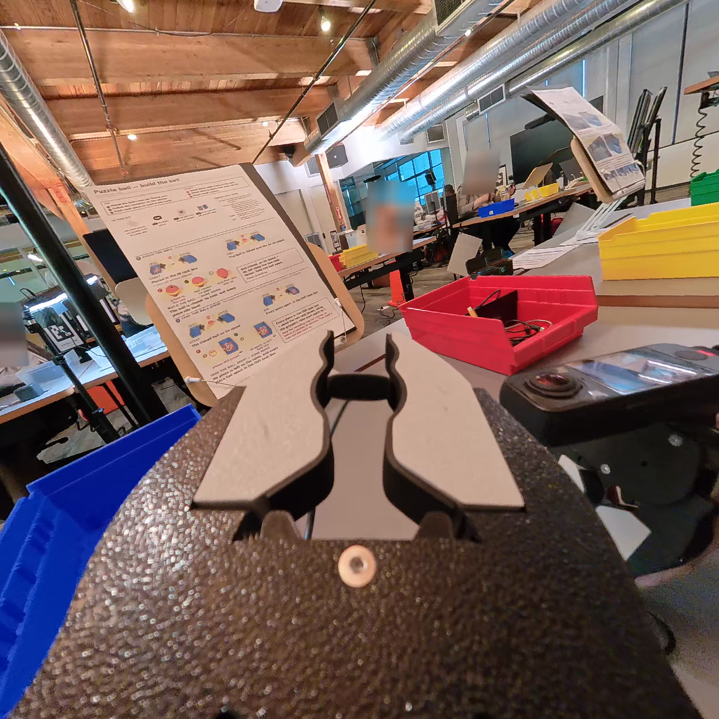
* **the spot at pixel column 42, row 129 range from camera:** 2885 millimetres.
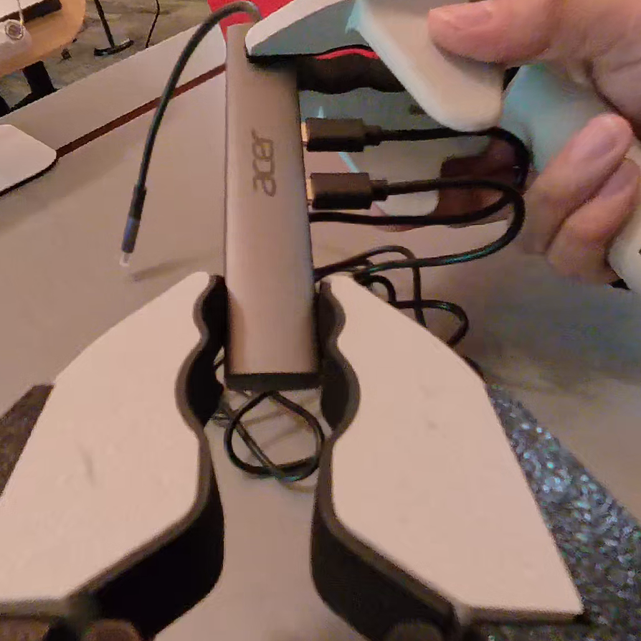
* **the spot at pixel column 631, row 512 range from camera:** 180 millimetres.
